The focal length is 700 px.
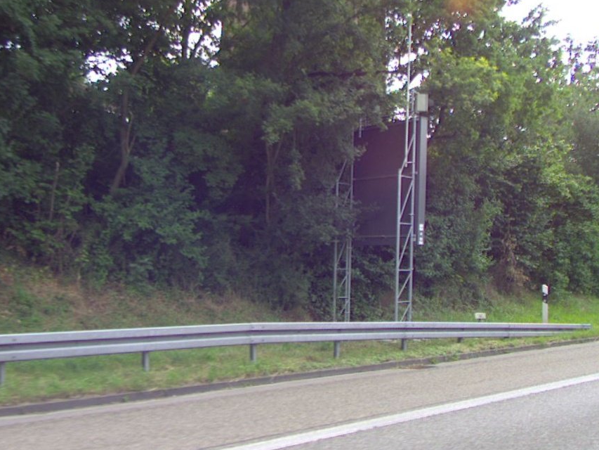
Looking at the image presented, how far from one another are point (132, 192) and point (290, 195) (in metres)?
4.14

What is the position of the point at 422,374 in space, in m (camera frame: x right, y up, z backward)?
(1.91, -2.26, -11.04)

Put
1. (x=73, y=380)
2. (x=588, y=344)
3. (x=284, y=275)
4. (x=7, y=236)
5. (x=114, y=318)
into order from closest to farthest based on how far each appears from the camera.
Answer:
(x=73, y=380), (x=114, y=318), (x=7, y=236), (x=284, y=275), (x=588, y=344)

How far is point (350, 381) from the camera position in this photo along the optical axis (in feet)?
33.3

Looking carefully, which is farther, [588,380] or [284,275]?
[284,275]

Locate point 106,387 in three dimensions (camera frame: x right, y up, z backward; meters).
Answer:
(-2.43, -1.96, -8.49)

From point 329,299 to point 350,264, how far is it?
101cm

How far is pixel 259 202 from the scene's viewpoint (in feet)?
65.1

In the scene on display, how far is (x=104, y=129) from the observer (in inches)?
556

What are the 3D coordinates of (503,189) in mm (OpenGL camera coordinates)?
(6692, 1106, -23963)

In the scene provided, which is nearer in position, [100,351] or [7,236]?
[100,351]

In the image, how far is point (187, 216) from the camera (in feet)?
47.0

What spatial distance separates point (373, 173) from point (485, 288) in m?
7.02

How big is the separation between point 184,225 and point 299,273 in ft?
10.6

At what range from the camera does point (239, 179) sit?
17533mm

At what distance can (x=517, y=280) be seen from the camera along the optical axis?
23217 millimetres

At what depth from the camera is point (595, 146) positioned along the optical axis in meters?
28.7

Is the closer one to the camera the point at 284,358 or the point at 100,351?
the point at 100,351

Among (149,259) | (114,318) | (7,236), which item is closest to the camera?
(114,318)

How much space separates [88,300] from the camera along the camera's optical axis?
12.6 meters

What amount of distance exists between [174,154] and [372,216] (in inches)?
199

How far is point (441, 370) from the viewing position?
37.9ft

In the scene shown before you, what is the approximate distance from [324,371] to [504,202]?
45.8ft
